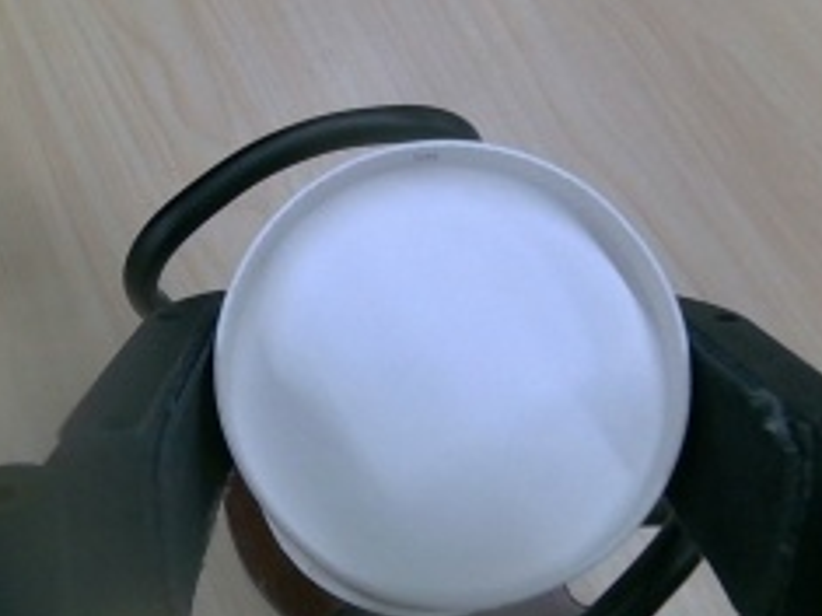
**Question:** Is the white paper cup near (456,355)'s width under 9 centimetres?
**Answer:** yes

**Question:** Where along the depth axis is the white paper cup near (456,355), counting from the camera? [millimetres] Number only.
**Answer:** 83

